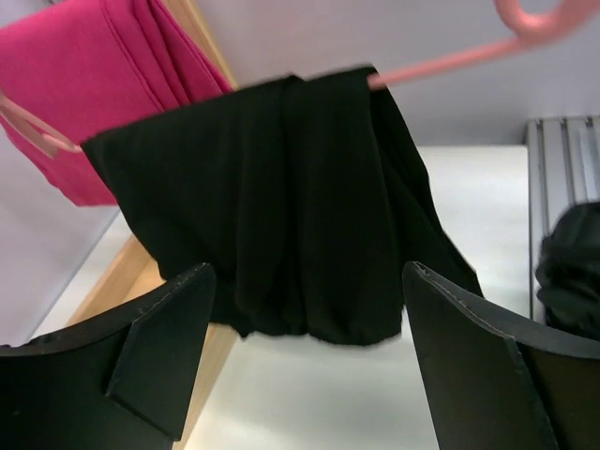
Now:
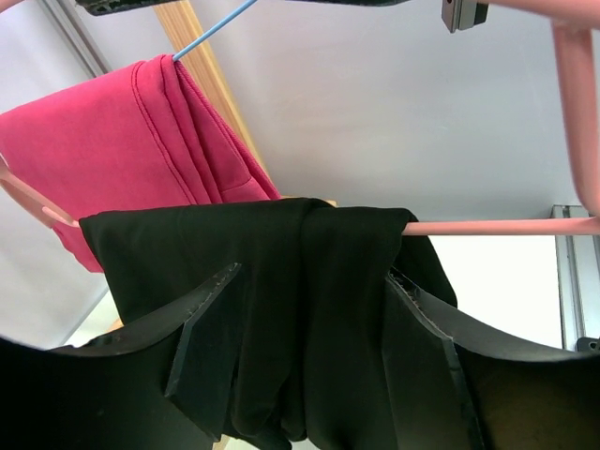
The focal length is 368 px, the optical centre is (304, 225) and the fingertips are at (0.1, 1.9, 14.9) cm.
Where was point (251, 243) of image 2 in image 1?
[238, 124]
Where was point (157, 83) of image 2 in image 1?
[126, 6]
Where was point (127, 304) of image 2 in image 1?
[134, 213]
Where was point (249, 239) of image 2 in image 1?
[236, 121]
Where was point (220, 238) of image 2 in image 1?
[213, 124]
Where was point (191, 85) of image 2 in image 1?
[161, 8]
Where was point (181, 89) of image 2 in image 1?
[151, 12]
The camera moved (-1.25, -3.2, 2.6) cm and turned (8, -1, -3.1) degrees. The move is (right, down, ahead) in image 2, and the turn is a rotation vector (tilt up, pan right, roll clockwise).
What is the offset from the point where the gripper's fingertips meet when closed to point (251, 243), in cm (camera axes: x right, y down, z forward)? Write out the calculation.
In image 1: (238, 124)
Lens distortion: small
With the camera's turn undone = (238, 124) rotated by (-8, 1, 3.1) degrees = (250, 175)
Parallax in y = 175 − 243 = -68 px
Pixels from centre = 175 − 225 = -50 px
Depth = (focal length × move down − pixels from centre × move ahead) ÷ parallax = (368 × (-3.2) − (-50) × 2.6) ÷ (-68) = (-1177.6 − (-130)) ÷ (-68) = -1047.6 ÷ (-68) = 15.4 cm
Right of the camera = (x − centre x) × depth ÷ focal length = (251 − 304) × 15.4 ÷ 368 = -2.2 cm
Down from the camera = (y − centre y) × depth ÷ focal length = (243 − 225) × 15.4 ÷ 368 = 0.8 cm
From the fingertips = (right, down, depth) − fingertips = (-2.2, 0.8, 15.4) − (0.1, 1.9, 14.9) = (-2.3, -1.1, 0.5) cm
Between the fingers? maybe
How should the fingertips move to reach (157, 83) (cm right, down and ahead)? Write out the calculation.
In image 1: (126, 6)
Lens distortion: too large to triangulate
Depth by eye ≈ 31.7 cm
Right of the camera ≈ -12.9 cm
Down from the camera ≈ -12.4 cm
From the fingertips = (right, down, depth) − fingertips = (-12.9, -12.4, 31.7) − (0.1, 1.9, 14.9) = (-13.0, -14.3, 16.8) cm
Between the fingers? no
